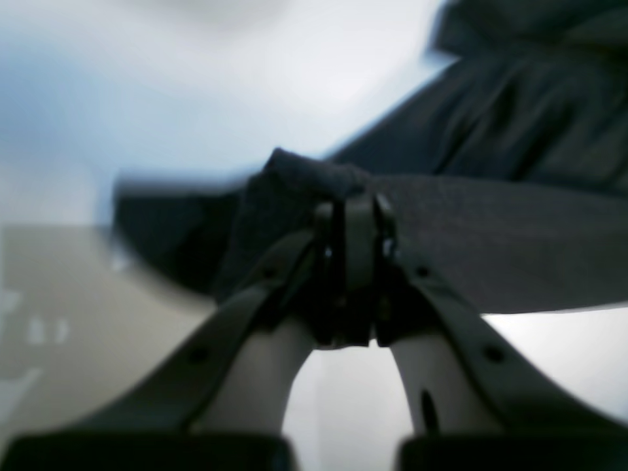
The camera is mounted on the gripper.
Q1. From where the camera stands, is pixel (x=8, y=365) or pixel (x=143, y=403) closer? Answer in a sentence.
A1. That's pixel (x=143, y=403).

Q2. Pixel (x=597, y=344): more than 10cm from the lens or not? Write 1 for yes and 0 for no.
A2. 1

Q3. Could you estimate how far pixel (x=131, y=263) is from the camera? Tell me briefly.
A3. Depth: 21.2cm.

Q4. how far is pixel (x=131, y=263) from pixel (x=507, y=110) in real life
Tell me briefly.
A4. roughly 24.4cm

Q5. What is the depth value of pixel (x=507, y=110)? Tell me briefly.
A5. About 21.2cm from the camera.

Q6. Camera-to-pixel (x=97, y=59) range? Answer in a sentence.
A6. It's 19.1cm away.

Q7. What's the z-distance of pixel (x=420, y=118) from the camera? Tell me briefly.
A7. About 20.8cm from the camera.

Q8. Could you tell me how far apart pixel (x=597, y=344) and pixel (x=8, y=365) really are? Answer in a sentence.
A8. I'd say 40.9cm.

